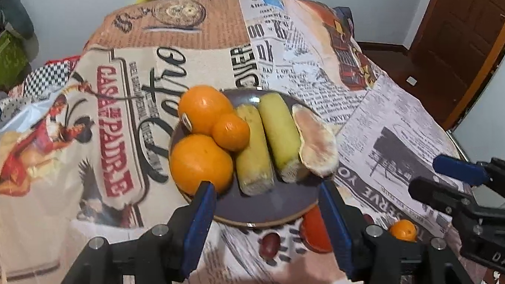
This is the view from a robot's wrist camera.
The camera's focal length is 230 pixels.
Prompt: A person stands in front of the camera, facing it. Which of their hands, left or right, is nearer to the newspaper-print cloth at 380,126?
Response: Left

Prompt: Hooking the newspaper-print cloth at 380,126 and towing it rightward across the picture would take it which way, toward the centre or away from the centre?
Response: Away from the centre

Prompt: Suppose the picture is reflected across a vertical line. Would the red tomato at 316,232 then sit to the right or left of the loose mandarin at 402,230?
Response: Right

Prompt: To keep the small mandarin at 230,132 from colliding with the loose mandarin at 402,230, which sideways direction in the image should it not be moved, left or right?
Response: Right

